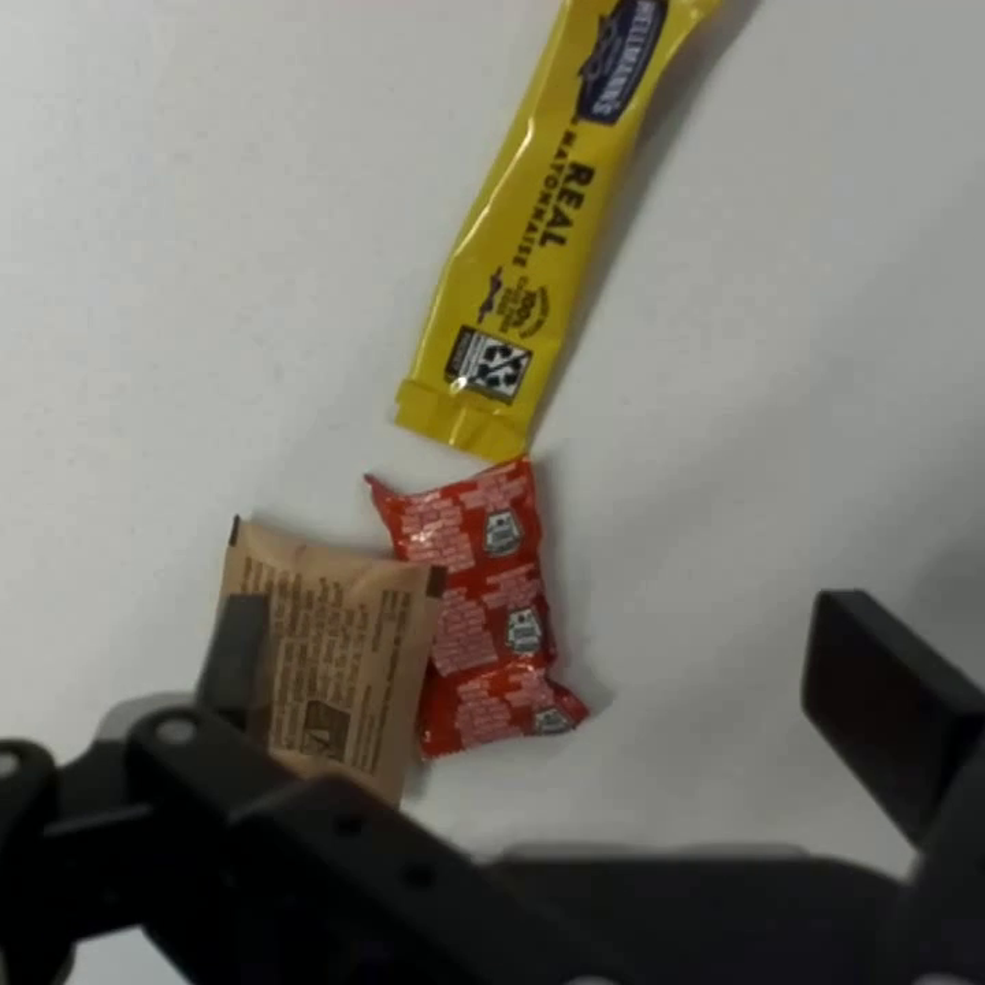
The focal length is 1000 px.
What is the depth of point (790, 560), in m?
0.217
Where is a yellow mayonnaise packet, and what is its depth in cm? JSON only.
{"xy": [549, 231], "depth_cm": 19.4}
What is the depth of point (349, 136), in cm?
20.2
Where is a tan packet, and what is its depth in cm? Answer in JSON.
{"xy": [350, 645], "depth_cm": 21.7}
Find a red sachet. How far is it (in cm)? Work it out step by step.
Location: (491, 623)
Edges: (452, 484), (506, 738)
Size in the image = √((506 − 452)² + (738 − 484)²) = 260 px
Physical size ≈ 5.9 cm
Distance from the camera = focal length × physical size / size in the image = 1000 × 5.9 / 260 = 22.7 cm
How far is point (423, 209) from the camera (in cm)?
20.5
